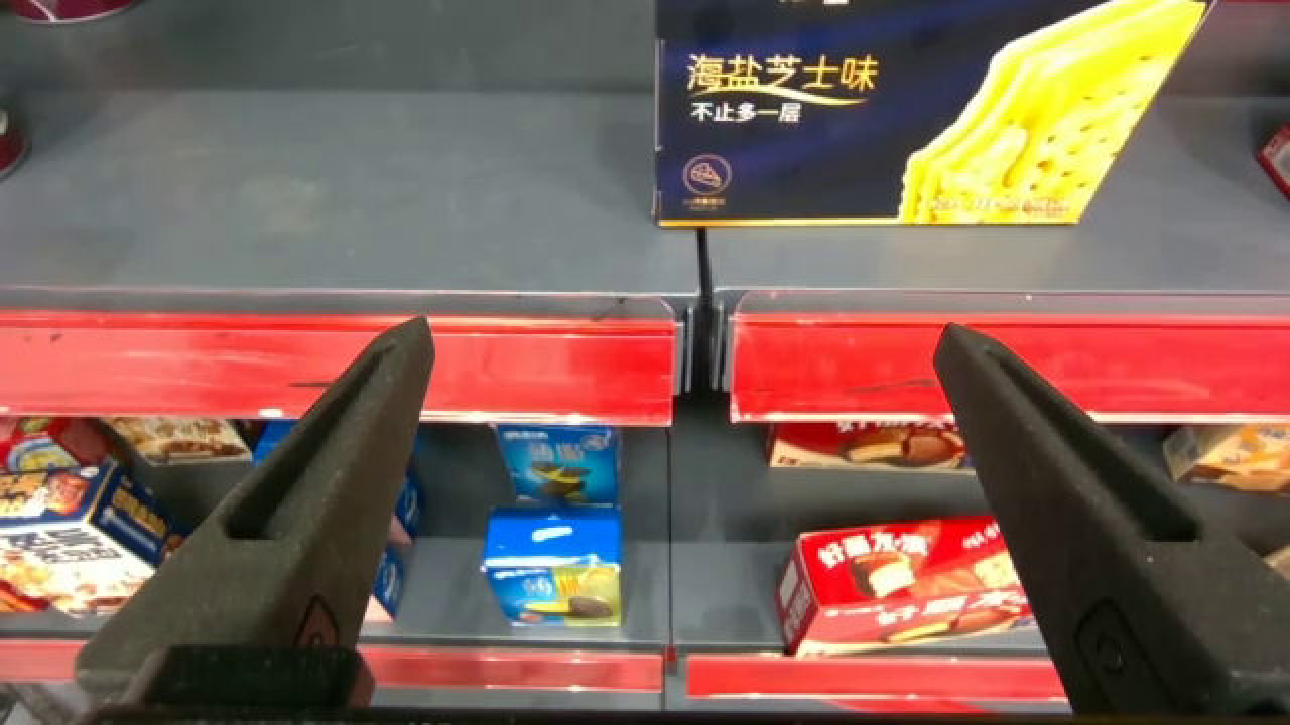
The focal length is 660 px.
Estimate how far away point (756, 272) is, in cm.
23.4
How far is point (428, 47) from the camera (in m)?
0.34
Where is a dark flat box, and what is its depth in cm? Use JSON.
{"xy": [928, 111], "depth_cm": 21.2}
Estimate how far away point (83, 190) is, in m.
0.27
